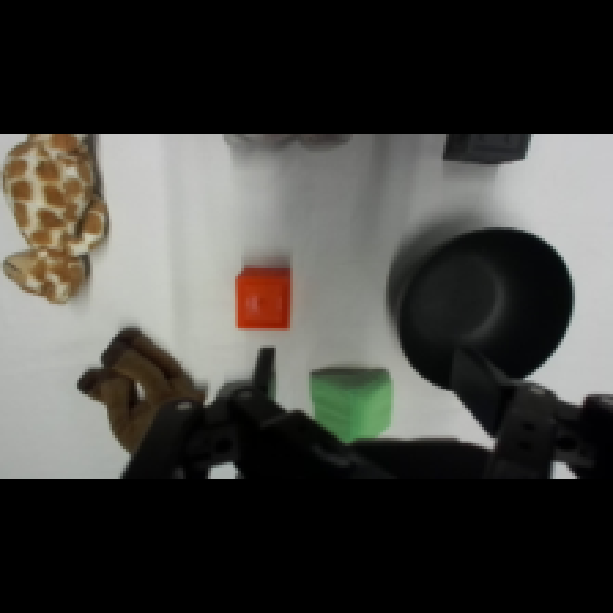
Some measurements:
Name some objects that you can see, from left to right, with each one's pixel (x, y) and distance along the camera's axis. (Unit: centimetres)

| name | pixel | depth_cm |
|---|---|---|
| giraffe plush toy | [47, 181] | 30.6 |
| brown plush toy | [135, 379] | 36.7 |
| red block | [264, 294] | 33.7 |
| green block | [354, 406] | 38.7 |
| black bowl | [507, 296] | 37.8 |

